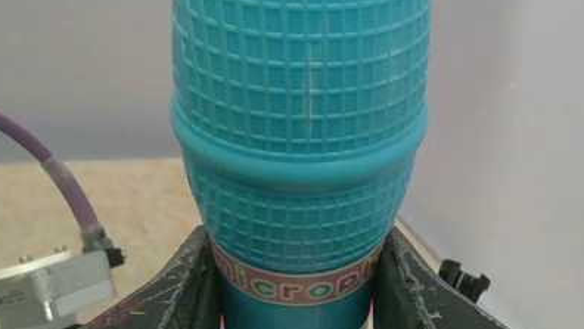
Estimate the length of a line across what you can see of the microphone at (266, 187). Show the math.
Actual span ≈ 3.6 cm
Opposite edges: (191, 186), (405, 189)
Apparent span = √((405 − 191)² + (189 − 186)²) = 214 px
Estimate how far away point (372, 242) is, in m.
0.12
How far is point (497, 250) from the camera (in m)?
0.85
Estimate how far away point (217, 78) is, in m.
0.09
